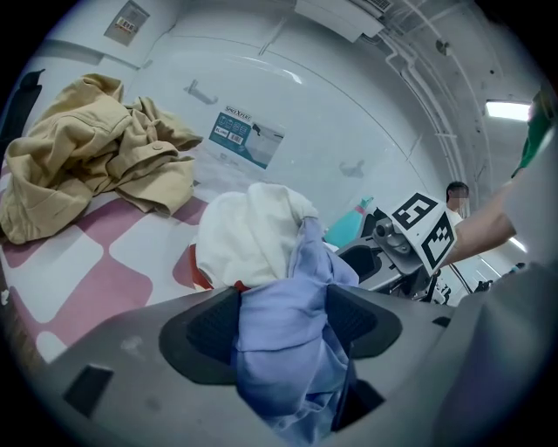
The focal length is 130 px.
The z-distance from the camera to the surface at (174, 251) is 12.4 cm.
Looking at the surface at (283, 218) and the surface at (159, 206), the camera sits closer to the surface at (283, 218).
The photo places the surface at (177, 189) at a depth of 15.4 cm.
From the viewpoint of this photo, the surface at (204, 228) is 9.7 cm away.
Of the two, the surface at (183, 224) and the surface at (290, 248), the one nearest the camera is the surface at (290, 248).
